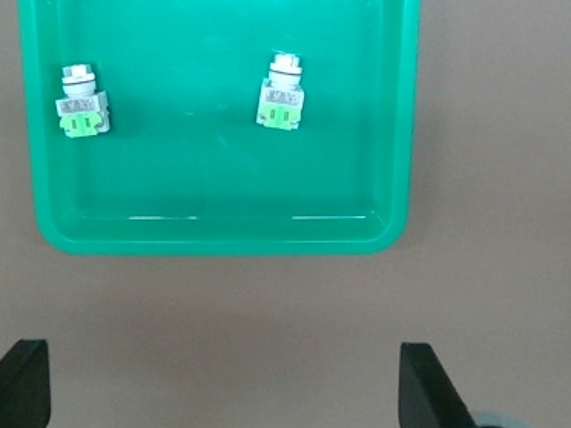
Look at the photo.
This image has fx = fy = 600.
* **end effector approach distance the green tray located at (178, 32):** 0.37 metres.
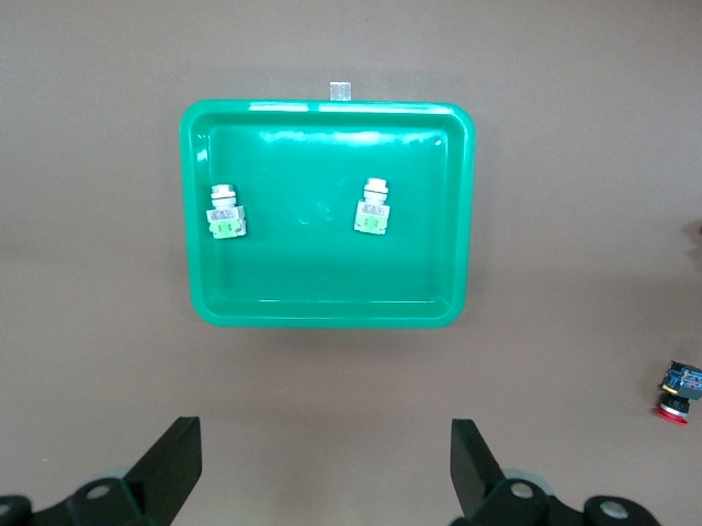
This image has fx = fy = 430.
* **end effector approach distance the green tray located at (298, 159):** 0.36 metres.
